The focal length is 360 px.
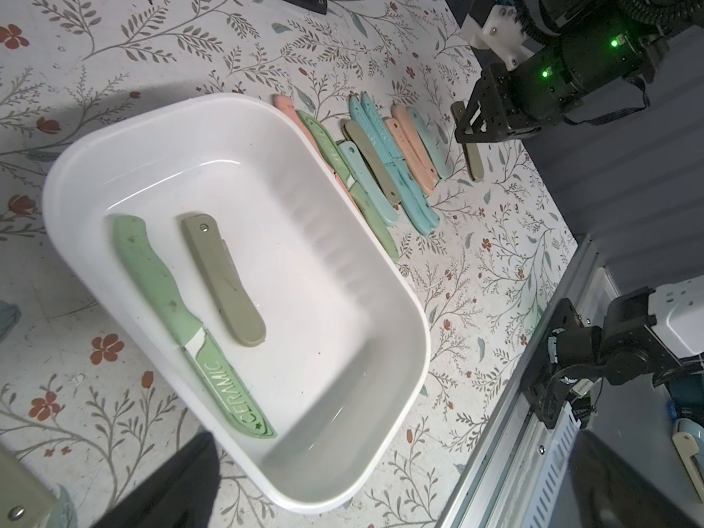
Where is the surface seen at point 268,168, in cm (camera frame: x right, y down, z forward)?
(-6.9, -7.7, 31.1)

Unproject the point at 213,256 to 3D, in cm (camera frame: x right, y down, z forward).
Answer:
(-10.0, -0.6, 27.9)

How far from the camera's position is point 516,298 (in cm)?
48.4

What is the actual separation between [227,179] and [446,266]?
256 mm

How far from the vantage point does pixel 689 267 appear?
587mm

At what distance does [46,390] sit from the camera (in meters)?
0.22

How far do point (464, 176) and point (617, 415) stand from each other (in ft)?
1.45

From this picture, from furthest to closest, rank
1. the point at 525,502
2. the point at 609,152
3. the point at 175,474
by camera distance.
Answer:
1. the point at 609,152
2. the point at 525,502
3. the point at 175,474

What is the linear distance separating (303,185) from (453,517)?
12.39 inches

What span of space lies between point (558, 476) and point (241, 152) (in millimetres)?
497

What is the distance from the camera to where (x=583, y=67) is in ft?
0.92

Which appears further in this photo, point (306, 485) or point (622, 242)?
point (622, 242)

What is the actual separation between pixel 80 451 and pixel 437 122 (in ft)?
1.57

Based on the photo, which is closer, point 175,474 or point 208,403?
point 175,474

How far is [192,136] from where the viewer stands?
26.6 cm

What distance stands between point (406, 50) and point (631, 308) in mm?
439

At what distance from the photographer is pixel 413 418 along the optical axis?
13.49 inches

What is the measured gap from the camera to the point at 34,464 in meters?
0.21

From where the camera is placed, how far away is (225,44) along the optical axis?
1.117 ft

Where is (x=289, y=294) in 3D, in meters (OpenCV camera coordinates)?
(-0.050, 0.023, 0.308)

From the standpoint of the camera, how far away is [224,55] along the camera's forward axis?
0.34m

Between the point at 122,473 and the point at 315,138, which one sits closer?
the point at 122,473

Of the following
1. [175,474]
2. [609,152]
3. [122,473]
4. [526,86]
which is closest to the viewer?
[175,474]
